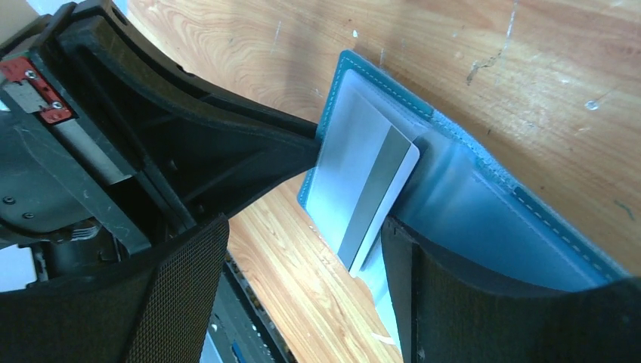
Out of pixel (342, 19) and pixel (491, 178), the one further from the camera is pixel (342, 19).
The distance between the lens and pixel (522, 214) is 4.2 inches.
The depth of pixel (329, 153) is 6.7 inches.
